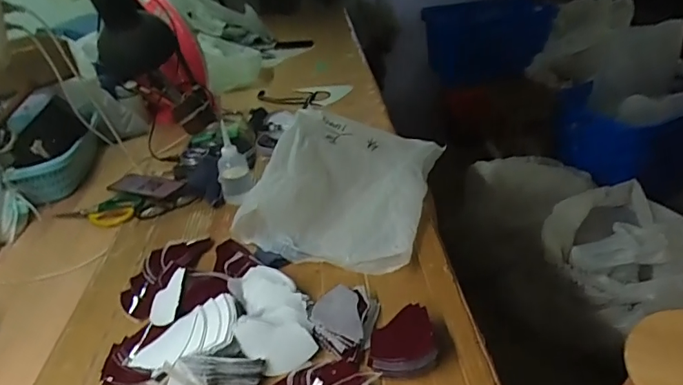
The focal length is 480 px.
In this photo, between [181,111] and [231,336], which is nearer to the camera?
[231,336]

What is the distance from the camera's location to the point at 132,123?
1376 millimetres

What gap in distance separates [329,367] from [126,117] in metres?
1.06

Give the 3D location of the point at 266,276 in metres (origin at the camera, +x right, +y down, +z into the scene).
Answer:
(-0.111, 0.126, 0.715)

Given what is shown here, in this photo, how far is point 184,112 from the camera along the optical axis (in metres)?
1.21

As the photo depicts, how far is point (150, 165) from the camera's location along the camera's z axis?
1178 mm

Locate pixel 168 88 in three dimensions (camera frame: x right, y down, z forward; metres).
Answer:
(-0.415, -0.249, 1.151)

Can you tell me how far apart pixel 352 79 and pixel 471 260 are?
0.79m

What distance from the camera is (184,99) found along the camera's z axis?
3.911 feet

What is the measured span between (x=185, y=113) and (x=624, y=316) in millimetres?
1347

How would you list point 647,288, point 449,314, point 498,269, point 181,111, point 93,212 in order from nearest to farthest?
point 449,314
point 93,212
point 181,111
point 647,288
point 498,269

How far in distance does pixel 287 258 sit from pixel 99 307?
12.30 inches

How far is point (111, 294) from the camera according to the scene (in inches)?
31.48

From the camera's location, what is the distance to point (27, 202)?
1003 mm

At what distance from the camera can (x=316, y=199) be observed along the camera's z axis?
2.940ft

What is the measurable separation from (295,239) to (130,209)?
407 mm

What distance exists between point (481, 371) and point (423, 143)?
24.63 inches

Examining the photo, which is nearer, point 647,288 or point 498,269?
point 647,288

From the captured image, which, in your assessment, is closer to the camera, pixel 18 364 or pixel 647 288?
pixel 18 364

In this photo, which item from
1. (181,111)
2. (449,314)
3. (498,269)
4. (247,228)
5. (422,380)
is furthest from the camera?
(498,269)

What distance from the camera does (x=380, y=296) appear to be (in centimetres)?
73.0

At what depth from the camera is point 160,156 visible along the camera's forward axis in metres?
1.19

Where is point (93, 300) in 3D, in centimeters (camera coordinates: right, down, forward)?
(-41.3, 17.9, 79.8)
